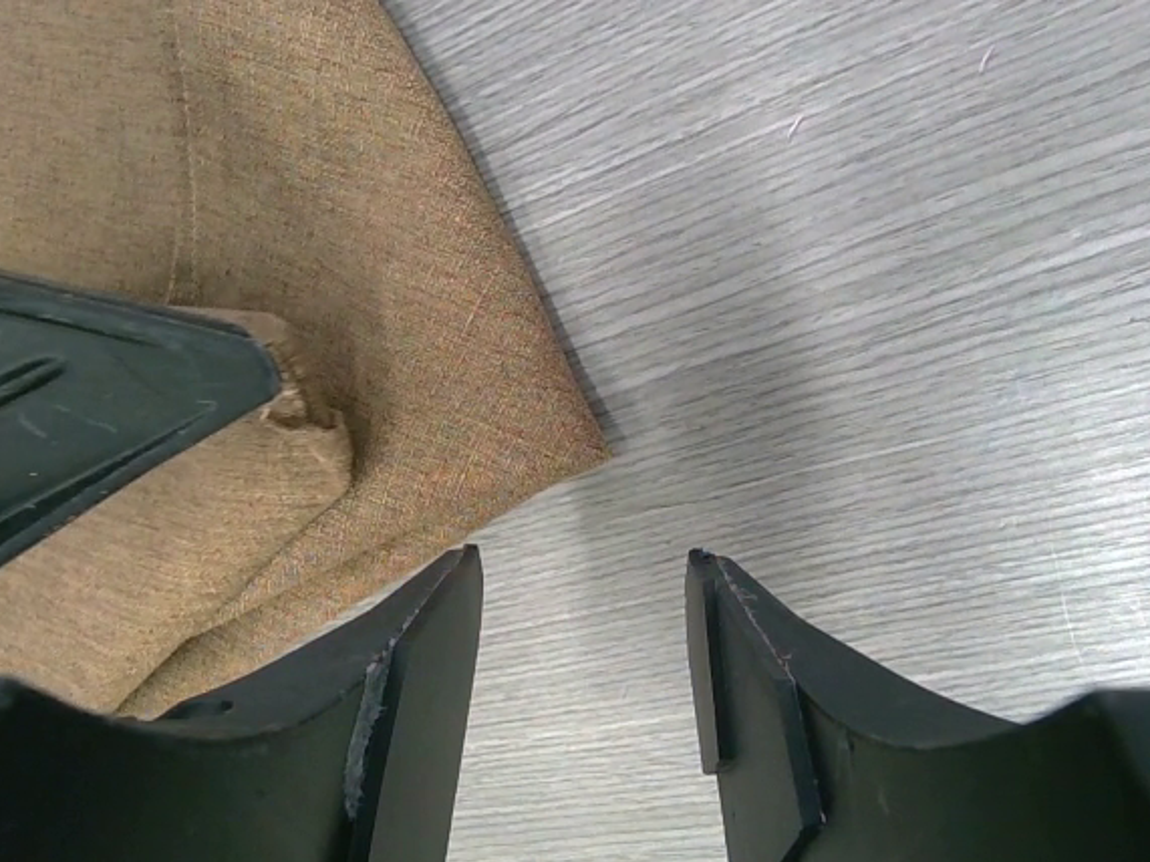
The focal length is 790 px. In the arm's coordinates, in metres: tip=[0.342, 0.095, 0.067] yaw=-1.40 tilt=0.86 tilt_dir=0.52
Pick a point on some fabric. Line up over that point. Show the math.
Fabric: at (248, 156)
Going straight down, the gripper lands at: (662, 539)
Gap right in the image ≈ -0.112 m
Gap up in the image ≈ 0.100 m
Image right, in the arm's axes = (cos(yaw), sin(yaw)) = (cos(-1.40), sin(-1.40)) = (0.170, -0.985)
Image up, in the arm's axes = (-sin(yaw), cos(yaw)) = (0.985, 0.170)
Move = gap right × image right + gap up × image up = -0.112 × (0.170, -0.985) + 0.100 × (0.985, 0.170) = (0.079, 0.127) m
Goal = tip + move = (0.342, 0.095) + (0.079, 0.127) = (0.421, 0.222) m
Length of the move = √(0.079² + 0.127²) = 0.150 m
Lined up to begin with (within 0.02 m)? 0.150 ≥ 0.02, so no
